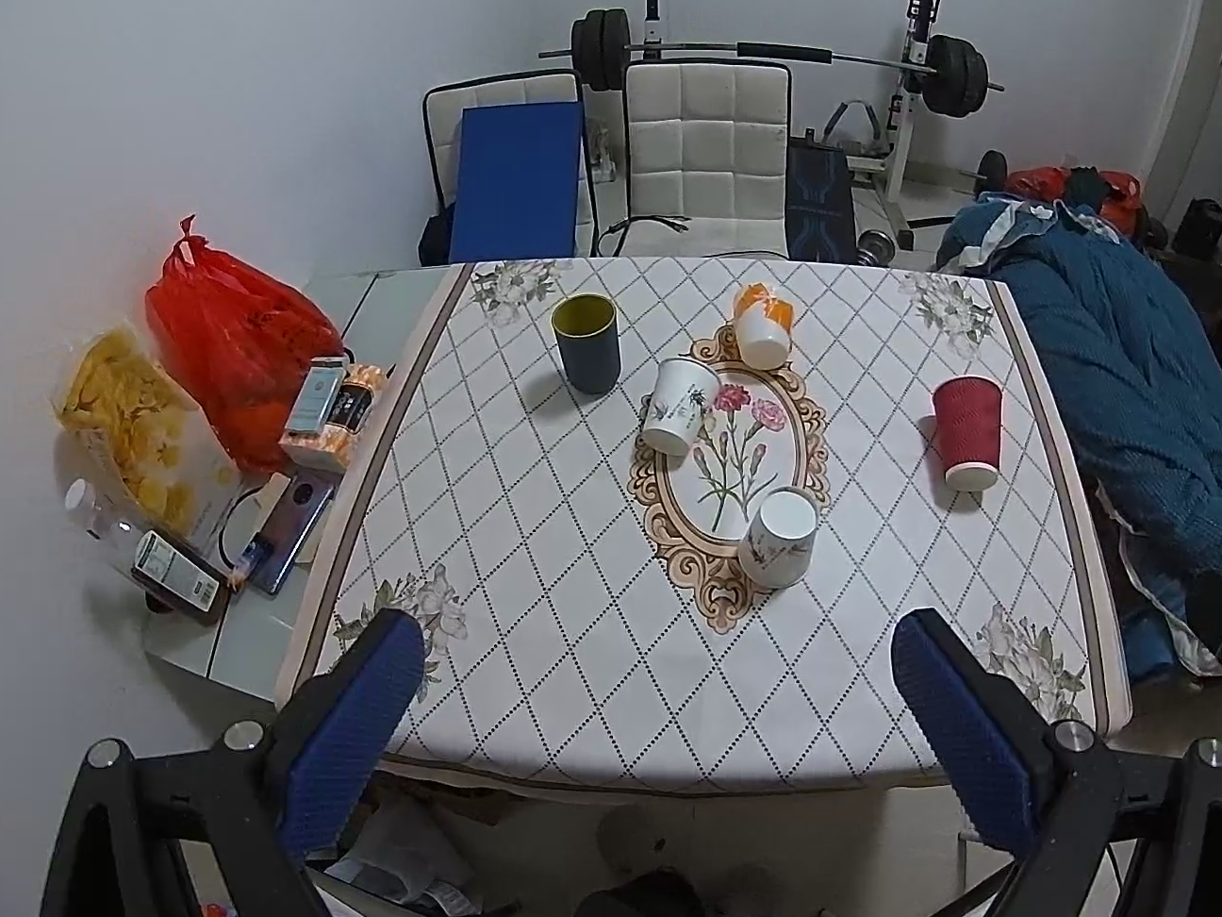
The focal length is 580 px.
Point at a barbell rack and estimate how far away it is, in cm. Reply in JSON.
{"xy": [772, 52], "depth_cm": 170.1}
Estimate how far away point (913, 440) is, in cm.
64.9
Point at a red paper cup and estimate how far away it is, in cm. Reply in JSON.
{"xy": [967, 431], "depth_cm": 57.6}
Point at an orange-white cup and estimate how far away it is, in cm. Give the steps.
Position in the image: (762, 324)
Endpoints: (729, 323), (791, 330)
Size in pixels = √((791 - 729)² + (330 - 323)²) = 62 px
Physical size ≈ 7.6 cm
Depth = focal length × physical size / size in pixels = 580 × 7.6 / 62 = 71.1 cm
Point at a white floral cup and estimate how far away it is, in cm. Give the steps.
Position in the image: (678, 404)
Endpoints: (657, 450), (697, 361)
Size in pixels = √((697 - 657)² + (450 - 361)²) = 98 px
Physical size ≈ 10.7 cm
Depth = focal length × physical size / size in pixels = 580 × 10.7 / 98 = 63.3 cm
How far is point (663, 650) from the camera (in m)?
0.52
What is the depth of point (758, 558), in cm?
53.1
